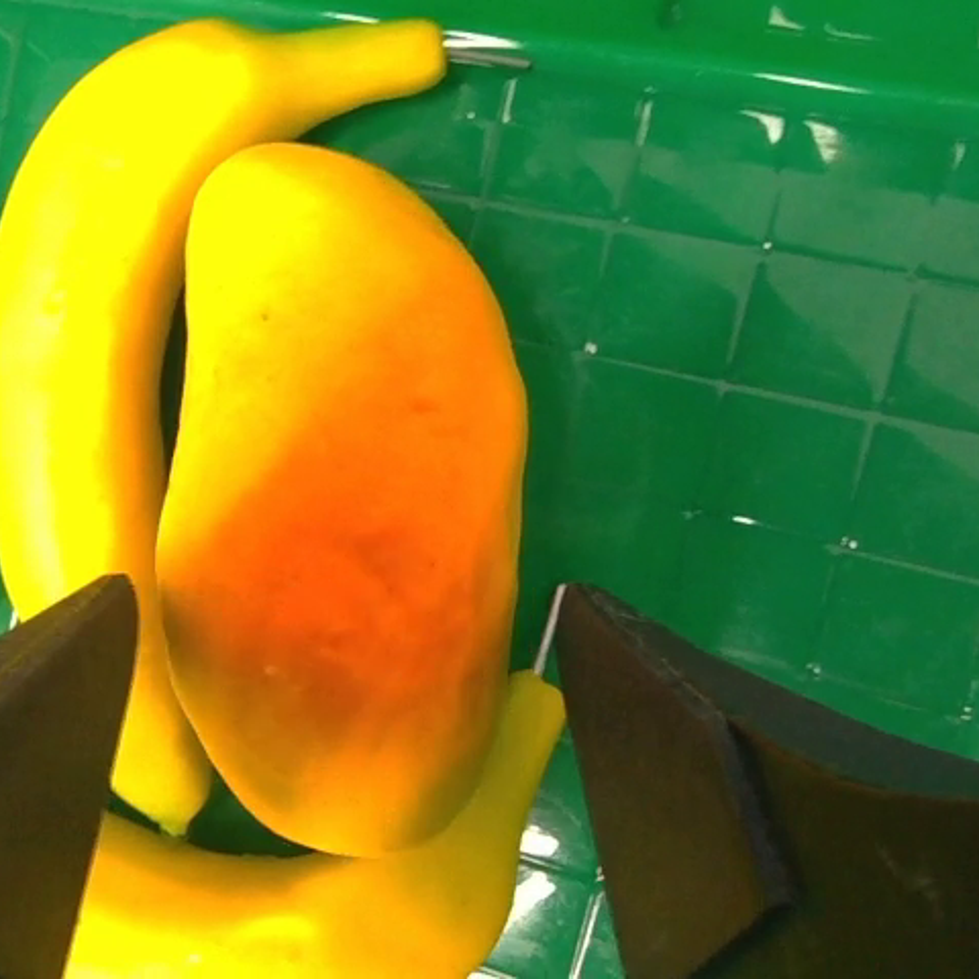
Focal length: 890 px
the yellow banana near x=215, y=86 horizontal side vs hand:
left
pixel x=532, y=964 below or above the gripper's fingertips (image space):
below
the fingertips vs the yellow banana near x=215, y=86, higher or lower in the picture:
lower
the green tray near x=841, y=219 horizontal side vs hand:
right
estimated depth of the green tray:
0.163m
